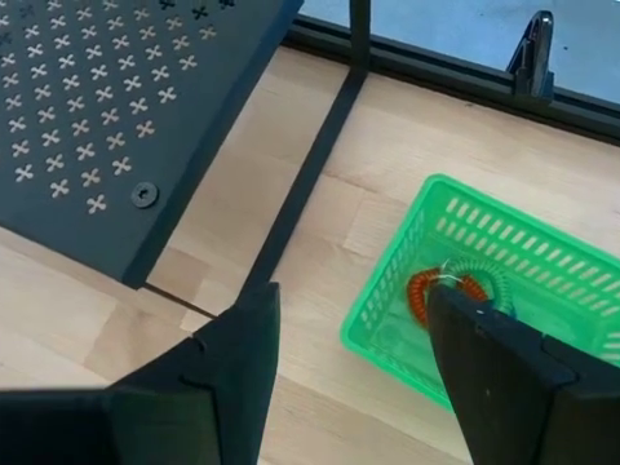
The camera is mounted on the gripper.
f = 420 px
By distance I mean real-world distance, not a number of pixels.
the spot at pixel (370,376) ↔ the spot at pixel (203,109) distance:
190 millimeters
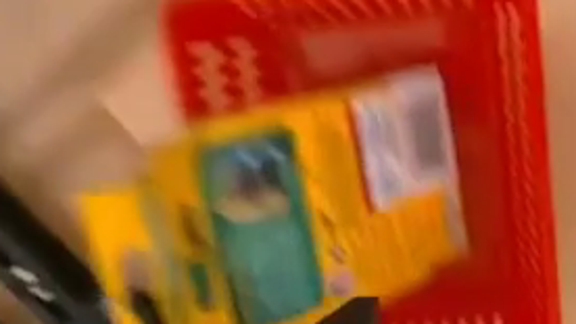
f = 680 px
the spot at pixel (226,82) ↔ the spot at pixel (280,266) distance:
63 millimeters
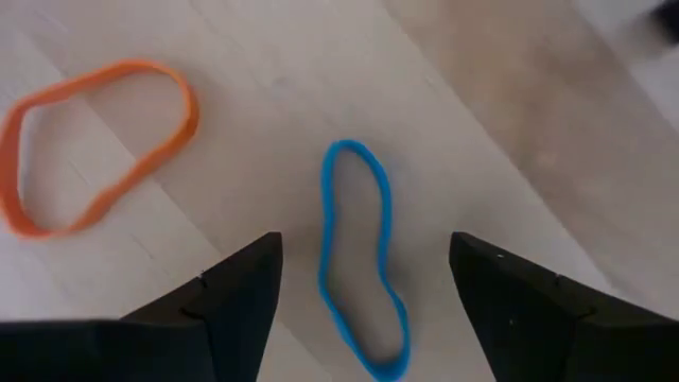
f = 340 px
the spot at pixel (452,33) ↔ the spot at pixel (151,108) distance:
102 millimeters
